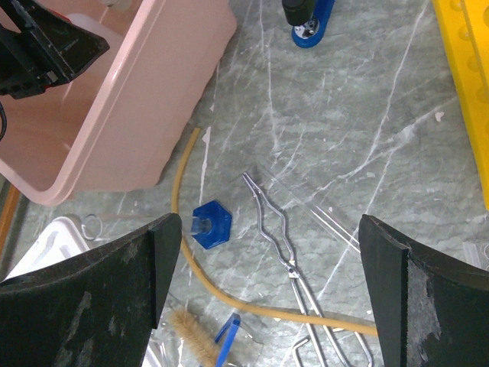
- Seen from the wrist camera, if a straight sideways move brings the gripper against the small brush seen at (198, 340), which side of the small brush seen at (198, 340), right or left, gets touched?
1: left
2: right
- 2: right
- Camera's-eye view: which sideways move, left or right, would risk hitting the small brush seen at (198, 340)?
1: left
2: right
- 1: left
